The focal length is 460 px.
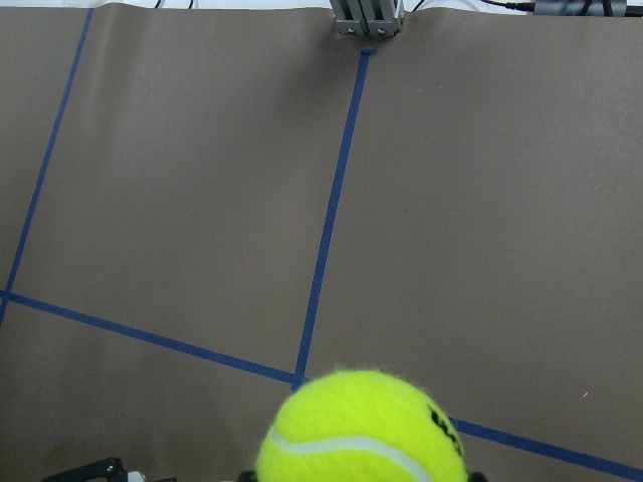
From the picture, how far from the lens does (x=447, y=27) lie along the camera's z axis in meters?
0.477

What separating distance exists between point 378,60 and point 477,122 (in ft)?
0.414

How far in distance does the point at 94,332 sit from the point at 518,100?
521mm

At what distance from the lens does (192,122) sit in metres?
0.549

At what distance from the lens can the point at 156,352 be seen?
0.508 m

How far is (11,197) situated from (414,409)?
0.646 m

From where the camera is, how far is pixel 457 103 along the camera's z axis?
461 millimetres

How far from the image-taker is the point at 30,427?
1.768 ft

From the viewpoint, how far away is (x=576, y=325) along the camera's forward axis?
1.306 ft

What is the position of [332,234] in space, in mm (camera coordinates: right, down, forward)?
(11, -5, 475)

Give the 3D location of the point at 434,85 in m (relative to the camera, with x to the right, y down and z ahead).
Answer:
(0.115, -0.156, 0.471)

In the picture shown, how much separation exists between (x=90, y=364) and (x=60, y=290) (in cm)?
10.1

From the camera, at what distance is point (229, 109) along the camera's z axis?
1.760 ft

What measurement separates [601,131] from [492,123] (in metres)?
0.094

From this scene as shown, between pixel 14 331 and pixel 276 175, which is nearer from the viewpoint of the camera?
pixel 276 175

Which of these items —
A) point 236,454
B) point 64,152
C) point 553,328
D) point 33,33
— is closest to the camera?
point 553,328

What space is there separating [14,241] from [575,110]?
2.177 feet

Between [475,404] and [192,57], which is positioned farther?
[192,57]

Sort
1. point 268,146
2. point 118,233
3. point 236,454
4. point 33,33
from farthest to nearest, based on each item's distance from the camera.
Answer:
point 33,33 > point 118,233 > point 268,146 > point 236,454

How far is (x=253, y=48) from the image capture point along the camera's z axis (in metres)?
0.542

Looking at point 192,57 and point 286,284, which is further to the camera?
point 192,57

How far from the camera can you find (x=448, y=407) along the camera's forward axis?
415 mm

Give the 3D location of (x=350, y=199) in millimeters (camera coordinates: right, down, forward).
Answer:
(29, -41, 476)
